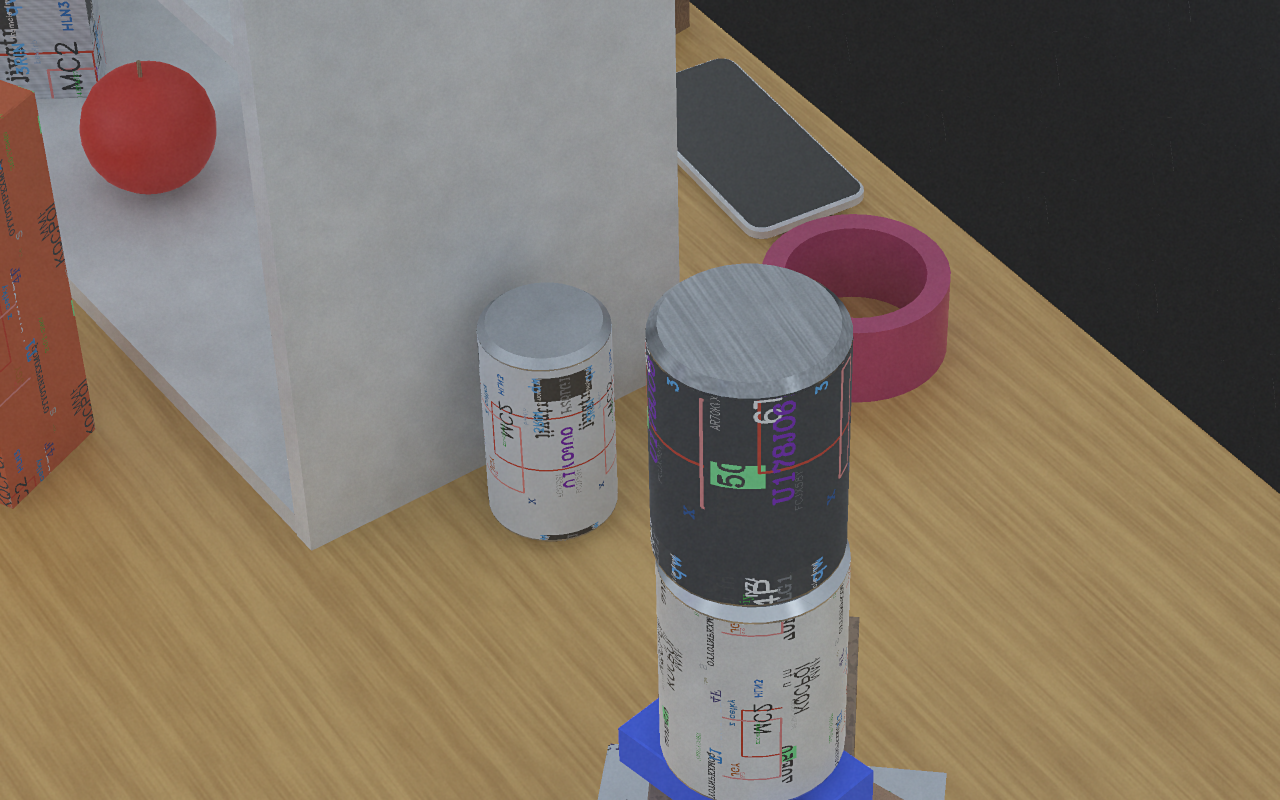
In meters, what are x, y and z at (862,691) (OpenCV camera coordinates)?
(0.107, 0.140, 1.516)

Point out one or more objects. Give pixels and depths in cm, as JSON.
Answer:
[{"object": "can", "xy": [749, 433], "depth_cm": 110.6}]

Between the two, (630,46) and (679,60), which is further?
(679,60)

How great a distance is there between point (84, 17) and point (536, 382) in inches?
18.35

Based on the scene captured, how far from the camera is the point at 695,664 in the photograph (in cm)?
119.3

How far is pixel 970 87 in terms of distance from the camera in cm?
224.2

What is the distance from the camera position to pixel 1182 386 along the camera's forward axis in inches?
84.88

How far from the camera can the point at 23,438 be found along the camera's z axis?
5.289 ft

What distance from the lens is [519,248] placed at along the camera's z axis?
1570mm

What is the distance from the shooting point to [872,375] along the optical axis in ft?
5.452

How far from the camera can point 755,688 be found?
46.90 inches

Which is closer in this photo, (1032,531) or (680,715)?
(680,715)

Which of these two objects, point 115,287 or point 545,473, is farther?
point 115,287

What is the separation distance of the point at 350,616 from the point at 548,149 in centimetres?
25.0

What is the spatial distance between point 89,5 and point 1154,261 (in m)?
0.739

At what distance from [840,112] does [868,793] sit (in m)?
1.216

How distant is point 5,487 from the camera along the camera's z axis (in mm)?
1616

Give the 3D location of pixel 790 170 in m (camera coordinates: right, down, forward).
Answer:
(0.087, -0.132, 1.814)
